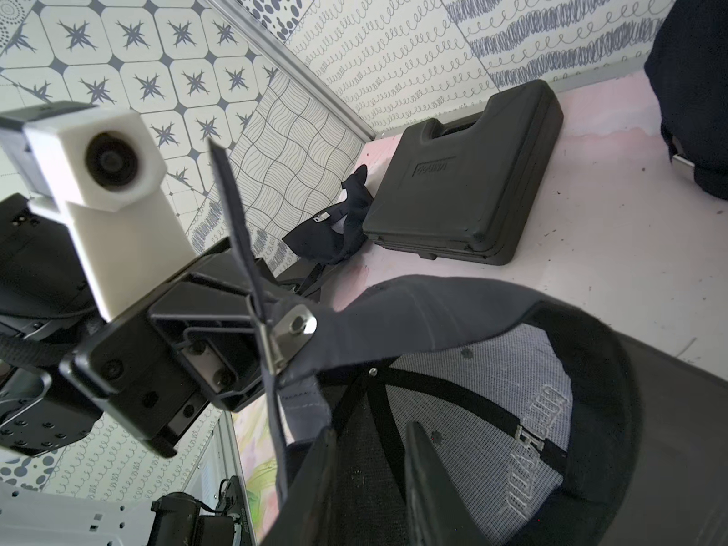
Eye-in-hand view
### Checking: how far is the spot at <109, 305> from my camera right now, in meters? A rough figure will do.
0.14

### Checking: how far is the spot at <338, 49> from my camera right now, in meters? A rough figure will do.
0.58

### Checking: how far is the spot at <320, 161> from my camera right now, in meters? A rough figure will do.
0.77

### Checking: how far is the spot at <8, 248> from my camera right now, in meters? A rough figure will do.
0.16

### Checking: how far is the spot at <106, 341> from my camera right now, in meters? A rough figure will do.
0.12

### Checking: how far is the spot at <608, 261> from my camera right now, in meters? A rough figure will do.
0.26

